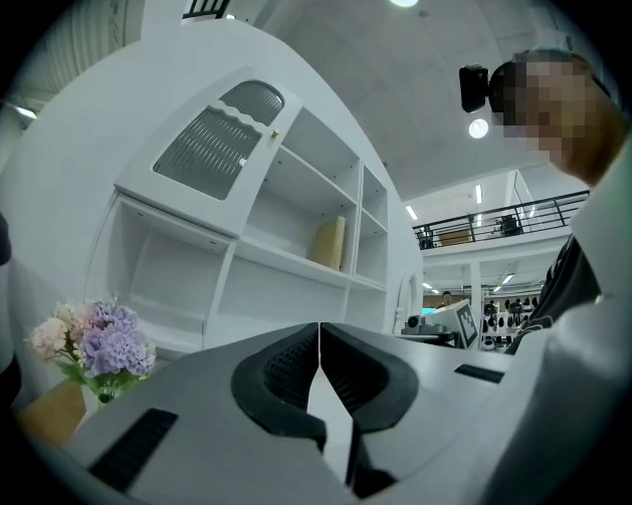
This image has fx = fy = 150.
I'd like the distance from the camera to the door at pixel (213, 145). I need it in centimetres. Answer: 28.8 cm
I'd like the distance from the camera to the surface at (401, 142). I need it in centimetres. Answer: 302.0 cm
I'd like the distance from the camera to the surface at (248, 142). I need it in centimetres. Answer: 34.5 cm
